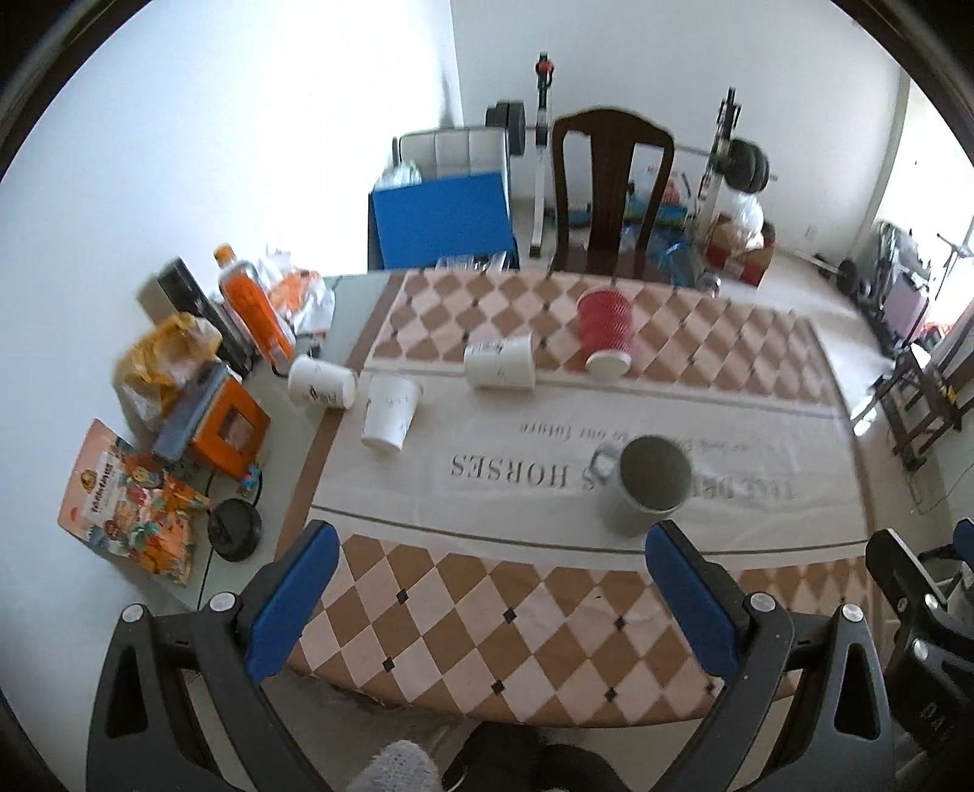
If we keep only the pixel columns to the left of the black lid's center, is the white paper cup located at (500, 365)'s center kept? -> no
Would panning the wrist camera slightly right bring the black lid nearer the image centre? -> no
